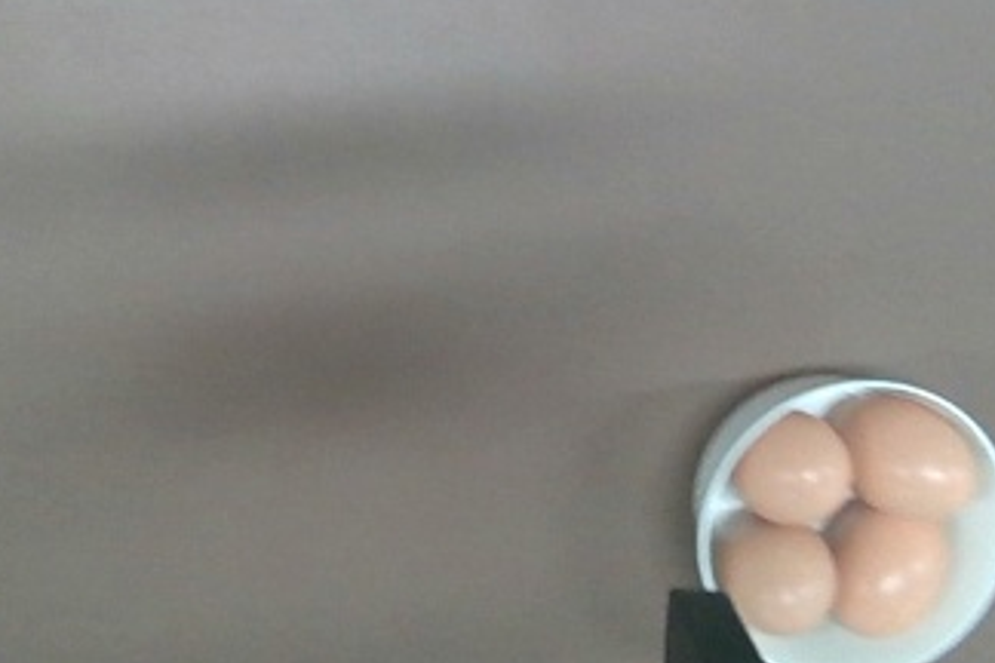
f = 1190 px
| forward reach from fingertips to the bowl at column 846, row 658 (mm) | 271 |
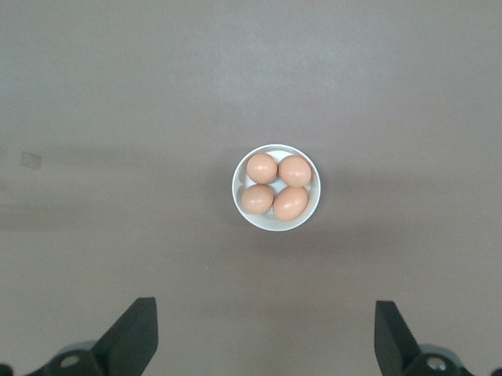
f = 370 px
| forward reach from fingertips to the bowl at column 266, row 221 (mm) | 350 |
